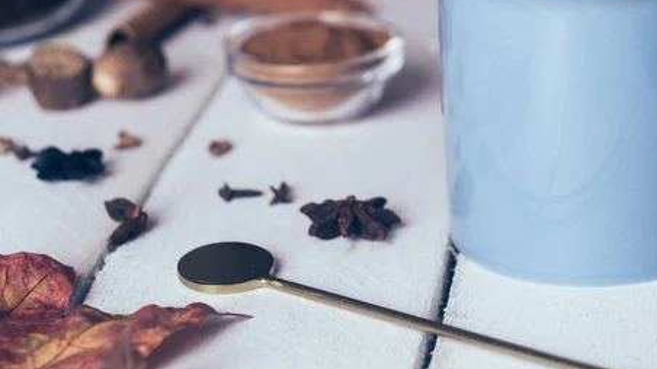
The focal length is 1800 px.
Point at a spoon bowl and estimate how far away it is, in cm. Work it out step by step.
Location: (226, 268)
Edge pixels: (179, 270), (273, 265)
Apparent span = √((273 - 179)² + (270 - 265)²) = 94 px
Physical span ≈ 2.6 cm
Distance from the camera = focal length × physical span / apparent span = 1800 × 2.6 / 94 = 49.8 cm
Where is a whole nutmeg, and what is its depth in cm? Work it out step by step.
Location: (130, 71)
Edge pixels: (92, 77), (166, 64)
Apparent span = √((166 - 92)² + (77 - 64)²) = 75 px
Physical span ≈ 2.5 cm
Distance from the camera = focal length × physical span / apparent span = 1800 × 2.5 / 75 = 60.0 cm
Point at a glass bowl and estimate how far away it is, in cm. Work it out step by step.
Location: (316, 79)
Edge pixels: (230, 71), (401, 67)
Apparent span = √((401 - 230)² + (71 - 67)²) = 171 px
Physical span ≈ 5.5 cm
Distance from the camera = focal length × physical span / apparent span = 1800 × 5.5 / 171 = 57.9 cm
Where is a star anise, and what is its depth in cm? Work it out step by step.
Location: (351, 218)
Edge pixels: (300, 209), (398, 220)
Apparent span = √((398 - 300)² + (220 - 209)²) = 99 px
Physical span ≈ 2.8 cm
Distance from the camera = focal length × physical span / apparent span = 1800 × 2.8 / 99 = 50.9 cm
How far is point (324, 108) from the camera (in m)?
0.575
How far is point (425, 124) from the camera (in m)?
0.579
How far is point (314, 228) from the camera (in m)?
0.506
